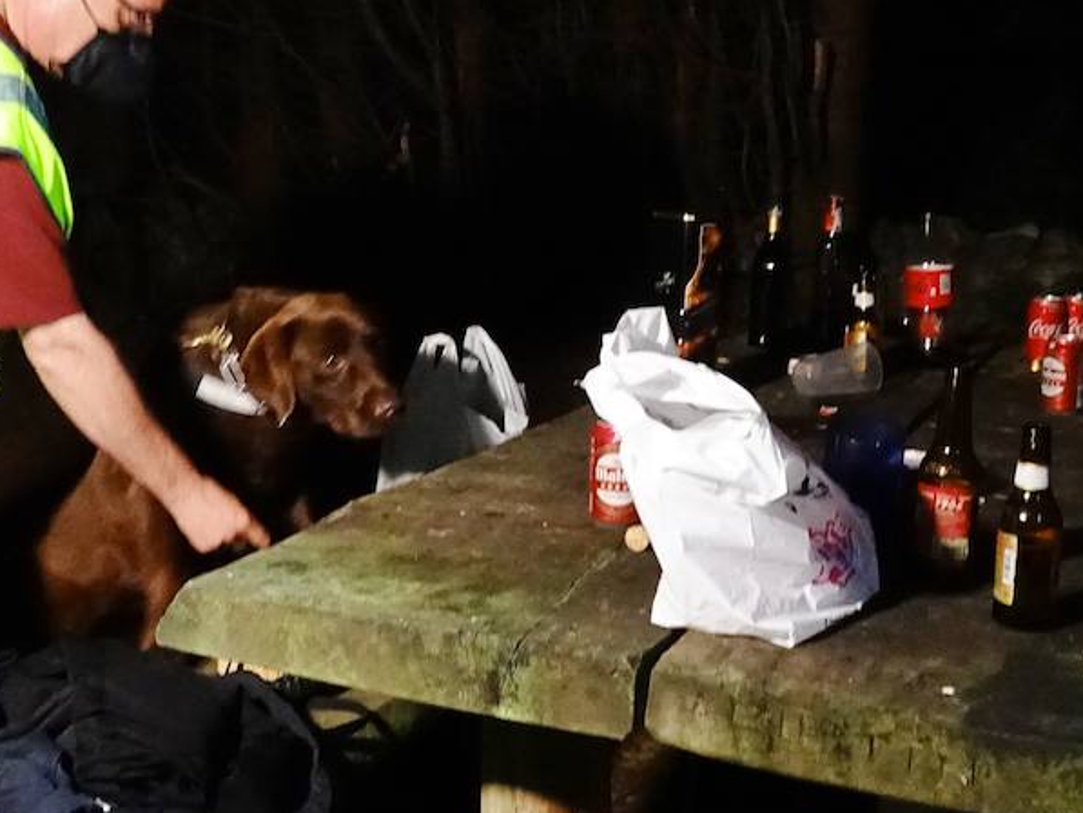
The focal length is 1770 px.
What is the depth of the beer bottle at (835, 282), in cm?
414.8
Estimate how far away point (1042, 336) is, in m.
3.686
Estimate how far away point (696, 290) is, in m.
3.885
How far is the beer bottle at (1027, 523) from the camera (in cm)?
226.4
